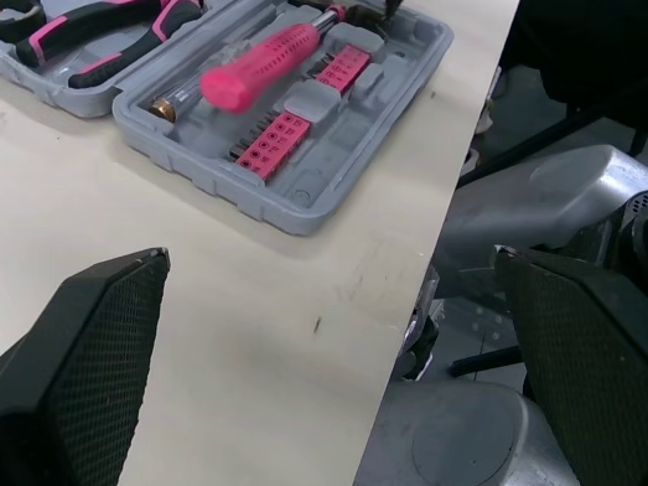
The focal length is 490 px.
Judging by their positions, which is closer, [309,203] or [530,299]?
[530,299]

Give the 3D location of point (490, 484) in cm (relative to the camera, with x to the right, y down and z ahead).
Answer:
(7.7, 11.1, 23.1)

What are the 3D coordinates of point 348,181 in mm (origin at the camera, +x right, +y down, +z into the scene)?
(11, -28, 223)

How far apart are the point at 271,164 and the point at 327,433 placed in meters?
0.116

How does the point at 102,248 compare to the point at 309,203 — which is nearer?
the point at 102,248

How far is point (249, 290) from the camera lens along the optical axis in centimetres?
20.2

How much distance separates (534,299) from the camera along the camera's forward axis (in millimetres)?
91

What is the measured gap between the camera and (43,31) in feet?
0.779

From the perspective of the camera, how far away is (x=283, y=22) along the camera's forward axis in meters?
0.291

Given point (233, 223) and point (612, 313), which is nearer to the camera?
point (612, 313)

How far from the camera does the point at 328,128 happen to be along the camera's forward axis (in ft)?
0.832

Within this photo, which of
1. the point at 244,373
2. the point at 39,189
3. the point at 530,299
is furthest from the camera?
the point at 39,189

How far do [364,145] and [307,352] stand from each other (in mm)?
103

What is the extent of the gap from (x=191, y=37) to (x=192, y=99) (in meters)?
0.046

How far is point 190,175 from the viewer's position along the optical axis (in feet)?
0.720

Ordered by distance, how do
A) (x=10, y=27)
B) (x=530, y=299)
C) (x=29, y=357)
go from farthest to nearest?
1. (x=10, y=27)
2. (x=530, y=299)
3. (x=29, y=357)

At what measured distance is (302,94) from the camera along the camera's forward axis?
25.1cm

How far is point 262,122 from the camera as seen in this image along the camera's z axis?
0.798ft

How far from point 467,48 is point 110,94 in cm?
24.5

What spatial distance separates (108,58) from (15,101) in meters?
0.053

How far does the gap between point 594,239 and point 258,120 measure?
0.216m

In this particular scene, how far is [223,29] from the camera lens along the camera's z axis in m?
0.272

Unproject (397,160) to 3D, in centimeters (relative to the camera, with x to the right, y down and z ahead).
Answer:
(3.9, -4.5, 26.4)
